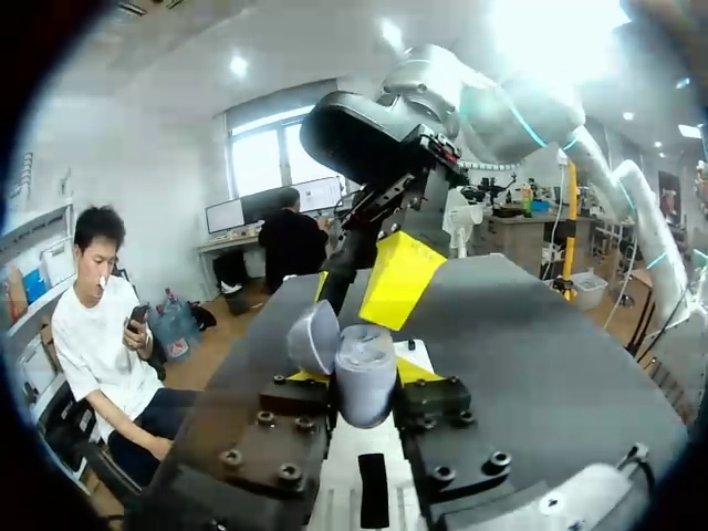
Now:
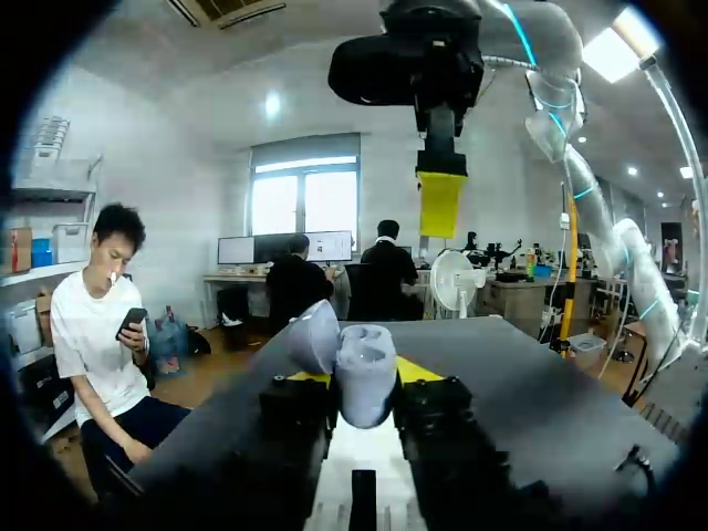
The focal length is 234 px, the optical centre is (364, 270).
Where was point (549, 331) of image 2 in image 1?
[550, 267]
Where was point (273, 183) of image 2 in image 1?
[252, 141]
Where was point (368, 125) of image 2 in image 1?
[345, 69]
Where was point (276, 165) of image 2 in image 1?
[252, 124]
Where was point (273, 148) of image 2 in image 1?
[247, 108]
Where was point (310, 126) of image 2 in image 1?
[282, 79]
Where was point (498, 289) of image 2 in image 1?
[496, 224]
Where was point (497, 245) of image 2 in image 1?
[491, 179]
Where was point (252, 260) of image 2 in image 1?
[243, 222]
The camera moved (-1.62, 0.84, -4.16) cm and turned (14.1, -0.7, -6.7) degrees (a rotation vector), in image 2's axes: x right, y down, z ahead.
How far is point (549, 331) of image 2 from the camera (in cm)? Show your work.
Match in image 1: (550, 267)
Lens distortion: too large to triangulate
Depth by eye ~ 128.6 cm
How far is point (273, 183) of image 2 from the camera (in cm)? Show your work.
Match in image 1: (252, 141)
Lens distortion: too large to triangulate
Depth by eye ~ 296.5 cm
